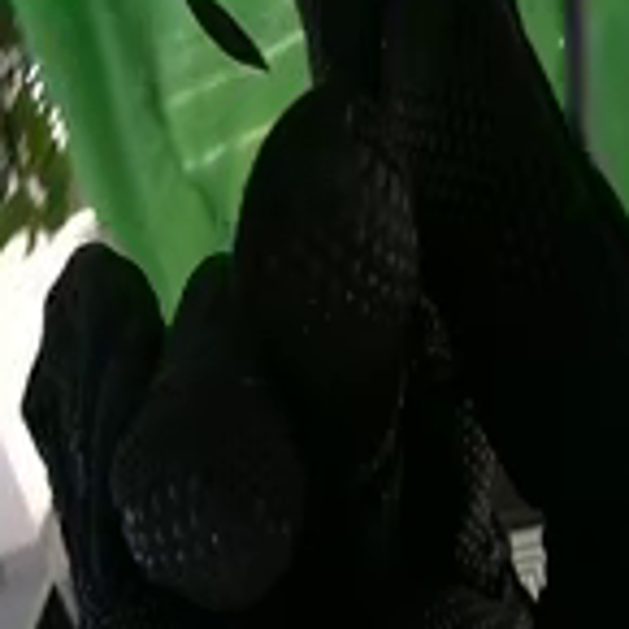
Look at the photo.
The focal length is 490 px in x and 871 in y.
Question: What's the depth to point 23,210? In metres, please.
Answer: 3.0 m.

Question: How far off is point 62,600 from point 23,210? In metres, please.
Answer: 1.5 m.

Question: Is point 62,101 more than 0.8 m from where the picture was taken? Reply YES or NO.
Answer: YES.

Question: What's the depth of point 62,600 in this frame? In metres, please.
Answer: 3.2 m.

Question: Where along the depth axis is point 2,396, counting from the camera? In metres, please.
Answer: 3.0 m.

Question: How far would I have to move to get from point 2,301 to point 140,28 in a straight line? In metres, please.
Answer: 2.4 m.

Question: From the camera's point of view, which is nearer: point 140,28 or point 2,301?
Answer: Point 140,28.

